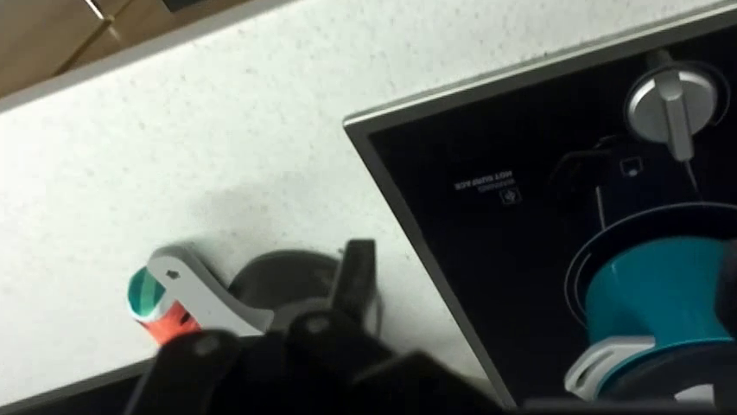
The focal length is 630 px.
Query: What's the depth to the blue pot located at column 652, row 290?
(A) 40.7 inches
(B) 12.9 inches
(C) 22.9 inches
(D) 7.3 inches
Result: B
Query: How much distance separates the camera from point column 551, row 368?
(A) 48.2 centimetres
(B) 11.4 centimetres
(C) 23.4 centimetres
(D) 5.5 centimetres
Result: A
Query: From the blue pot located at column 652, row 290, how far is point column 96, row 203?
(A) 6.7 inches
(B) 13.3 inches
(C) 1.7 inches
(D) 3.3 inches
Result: B
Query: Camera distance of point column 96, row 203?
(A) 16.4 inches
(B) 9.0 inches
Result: A
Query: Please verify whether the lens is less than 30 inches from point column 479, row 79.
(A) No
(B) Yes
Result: B
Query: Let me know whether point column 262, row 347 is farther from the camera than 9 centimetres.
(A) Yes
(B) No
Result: A
